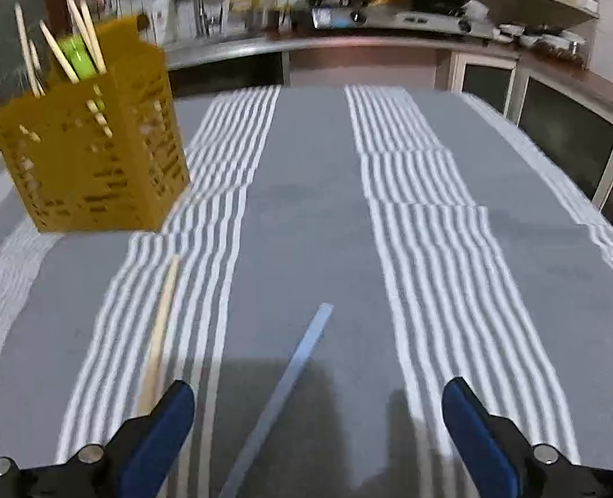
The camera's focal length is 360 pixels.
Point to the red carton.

not visible

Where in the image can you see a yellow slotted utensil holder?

(93,144)

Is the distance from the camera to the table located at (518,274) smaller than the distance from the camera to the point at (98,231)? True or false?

true

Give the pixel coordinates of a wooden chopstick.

(160,332)

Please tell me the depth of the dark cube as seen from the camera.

not in this picture

